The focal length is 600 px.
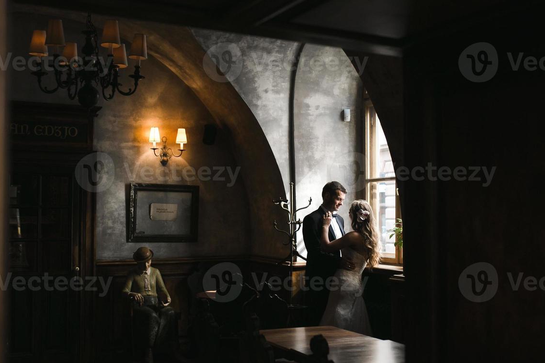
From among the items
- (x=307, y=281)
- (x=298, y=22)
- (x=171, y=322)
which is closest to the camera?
(x=298, y=22)

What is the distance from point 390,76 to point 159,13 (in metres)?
2.39

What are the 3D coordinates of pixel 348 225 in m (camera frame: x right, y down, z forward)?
(0.89, 0.52, 7.02)

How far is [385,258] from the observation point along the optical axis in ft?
20.9

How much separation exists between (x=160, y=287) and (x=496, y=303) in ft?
18.1

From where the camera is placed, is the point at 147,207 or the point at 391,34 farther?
the point at 147,207

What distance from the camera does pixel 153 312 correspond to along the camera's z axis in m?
6.68

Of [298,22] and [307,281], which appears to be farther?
[307,281]

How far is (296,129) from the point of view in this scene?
22.9ft

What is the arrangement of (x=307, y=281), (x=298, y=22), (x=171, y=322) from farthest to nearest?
1. (x=171, y=322)
2. (x=307, y=281)
3. (x=298, y=22)

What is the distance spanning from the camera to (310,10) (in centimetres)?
190

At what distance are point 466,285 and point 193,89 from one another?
19.8 feet

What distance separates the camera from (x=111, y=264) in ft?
23.3

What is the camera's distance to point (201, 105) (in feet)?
25.4

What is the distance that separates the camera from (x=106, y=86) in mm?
5713

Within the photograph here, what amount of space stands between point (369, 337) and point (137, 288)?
354cm

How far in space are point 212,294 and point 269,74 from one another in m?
2.62

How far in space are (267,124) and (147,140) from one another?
62.0 inches

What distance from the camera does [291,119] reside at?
703 cm

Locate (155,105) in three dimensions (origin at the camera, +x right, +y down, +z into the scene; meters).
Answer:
(-1.46, -0.95, 7.46)

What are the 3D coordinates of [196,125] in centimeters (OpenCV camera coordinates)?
(-99, -72, 771)

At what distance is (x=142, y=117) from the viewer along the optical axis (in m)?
7.38

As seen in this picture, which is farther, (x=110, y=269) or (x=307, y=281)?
(x=110, y=269)
